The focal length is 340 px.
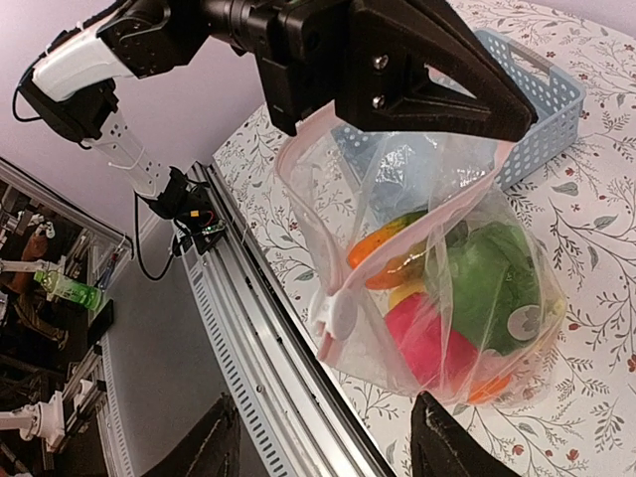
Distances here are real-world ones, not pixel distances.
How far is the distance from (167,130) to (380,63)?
0.770 m

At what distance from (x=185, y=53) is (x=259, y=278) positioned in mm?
380

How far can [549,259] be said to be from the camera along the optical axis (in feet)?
0.996

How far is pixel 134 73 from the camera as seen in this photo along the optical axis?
0.217 m

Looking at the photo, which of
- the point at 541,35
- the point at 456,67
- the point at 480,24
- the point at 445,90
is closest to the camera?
the point at 456,67

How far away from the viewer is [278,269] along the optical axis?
0.506 metres

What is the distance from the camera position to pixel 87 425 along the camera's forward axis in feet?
2.096

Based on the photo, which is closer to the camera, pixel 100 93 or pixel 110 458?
pixel 100 93

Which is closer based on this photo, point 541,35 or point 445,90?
point 445,90

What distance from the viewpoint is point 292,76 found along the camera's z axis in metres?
0.120

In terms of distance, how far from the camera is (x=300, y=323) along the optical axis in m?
0.444

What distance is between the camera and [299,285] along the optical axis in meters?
0.471

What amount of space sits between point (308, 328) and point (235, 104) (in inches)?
23.93

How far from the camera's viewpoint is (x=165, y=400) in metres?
0.516

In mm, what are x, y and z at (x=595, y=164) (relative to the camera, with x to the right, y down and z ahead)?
(330, -86, 306)

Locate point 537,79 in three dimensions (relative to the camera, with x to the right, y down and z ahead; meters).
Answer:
(0.277, -0.201, 0.339)

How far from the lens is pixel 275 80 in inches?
4.92

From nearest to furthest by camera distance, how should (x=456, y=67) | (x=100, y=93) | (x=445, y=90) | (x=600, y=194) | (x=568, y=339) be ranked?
(x=456, y=67), (x=445, y=90), (x=568, y=339), (x=600, y=194), (x=100, y=93)

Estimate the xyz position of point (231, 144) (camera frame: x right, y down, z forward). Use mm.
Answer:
(-210, -218, 765)

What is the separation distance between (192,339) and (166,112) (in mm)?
529

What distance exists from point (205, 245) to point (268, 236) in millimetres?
155

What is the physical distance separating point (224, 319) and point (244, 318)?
4.8 cm
